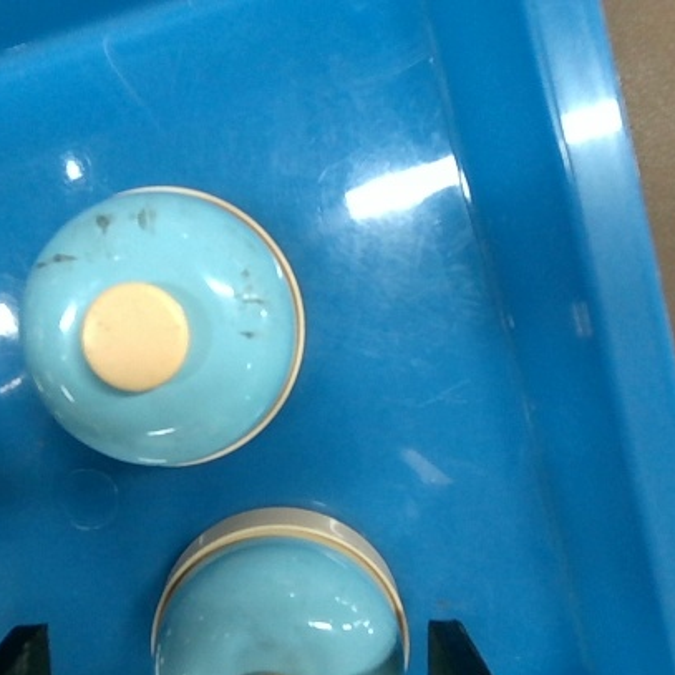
[INFO] the blue tray seen at (485, 413) approach depth from fingertips: 0.6 cm
[INFO] the blue tray seen at (485, 413) in-plane end effector correction: 6.3 cm to the right, 5.6 cm up
